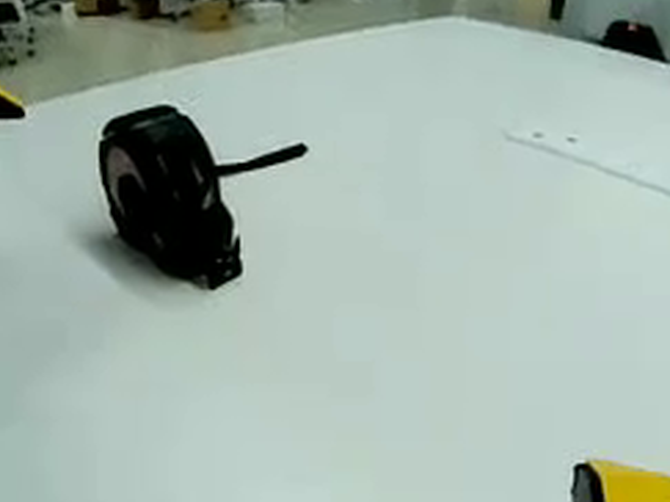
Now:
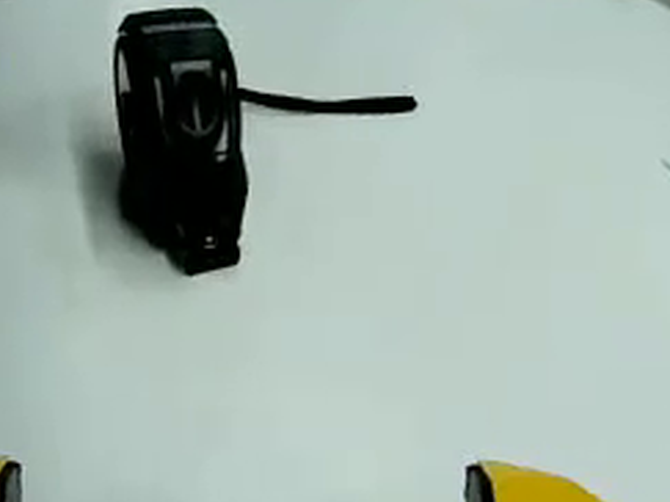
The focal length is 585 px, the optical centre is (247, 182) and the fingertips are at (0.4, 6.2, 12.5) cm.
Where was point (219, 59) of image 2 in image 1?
[194, 135]
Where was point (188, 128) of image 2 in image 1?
[193, 182]
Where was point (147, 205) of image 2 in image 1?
[167, 249]
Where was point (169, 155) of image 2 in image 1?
[179, 206]
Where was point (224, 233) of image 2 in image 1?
[228, 255]
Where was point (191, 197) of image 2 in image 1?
[198, 236]
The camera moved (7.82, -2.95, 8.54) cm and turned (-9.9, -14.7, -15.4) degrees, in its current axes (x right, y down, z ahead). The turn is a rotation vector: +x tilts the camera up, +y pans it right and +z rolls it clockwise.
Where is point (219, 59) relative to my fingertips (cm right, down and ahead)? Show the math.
Match in image 1: (194, 135)
Lens distortion: small
Corrected for the turn = (194, 135) rotated by (9.9, 14.7, 15.4) degrees = (374, 38)
Disparity in x = 374 − 219 = 155 px
Pixels from centre = 374 − 247 = 127 px
Depth = (focal length × move right − pixels from centre × move ahead) / disparity = (585 × 7.82 − 127 × 8.54) / 155 = (4574.7 − 1084.58) / 155 = 3490.12 / 155 = 22.5 cm
Right of the camera = (x − centre x) × depth / focal length = (219 − 247) × 22.5 / 585 = -1.1 cm
Down from the camera = (y − centre y) × depth / focal length = (59 − 182) × 22.5 / 585 = -4.7 cm
Offset = (right, down, depth) − fingertips = (-1.1, -4.7, 22.5) − (0.4, 6.2, 12.5) = (-1.5, -10.9, 10.0) cm
Between the fingers? no
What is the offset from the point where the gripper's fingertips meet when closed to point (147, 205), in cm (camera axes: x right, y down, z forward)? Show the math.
Match in image 1: (167, 249)
Lens distortion: small
Corrected for the turn = (167, 249) rotated by (9.9, 14.7, 15.4) degrees = (315, 145)
Disparity in x = 315 − 147 = 168 px
Pixels from centre = 315 − 247 = 68 px
Depth = (focal length × move right − pixels from centre × move ahead) / disparity = (585 × 7.82 − 68 × 8.54) / 168 = (4574.7 − 580.72) / 168 = 3993.98 / 168 = 23.8 cm
Right of the camera = (x − centre x) × depth / focal length = (147 − 247) × 23.8 / 585 = -4.1 cm
Down from the camera = (y − centre y) × depth / focal length = (205 − 182) × 23.8 / 585 = 0.9 cm
Offset = (right, down, depth) − fingertips = (-4.1, 0.9, 23.8) − (0.4, 6.2, 12.5) = (-4.5, -5.3, 11.3) cm
Between the fingers? no
